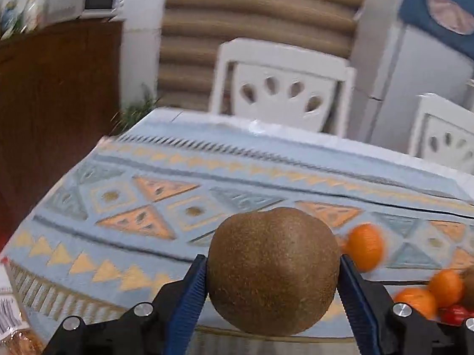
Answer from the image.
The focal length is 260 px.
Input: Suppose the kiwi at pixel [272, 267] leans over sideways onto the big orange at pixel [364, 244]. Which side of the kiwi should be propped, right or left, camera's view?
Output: right
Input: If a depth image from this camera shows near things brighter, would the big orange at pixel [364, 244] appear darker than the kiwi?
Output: yes
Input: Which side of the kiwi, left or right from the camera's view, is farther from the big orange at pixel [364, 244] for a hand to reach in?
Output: left
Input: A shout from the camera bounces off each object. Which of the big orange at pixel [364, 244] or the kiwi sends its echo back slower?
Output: the big orange
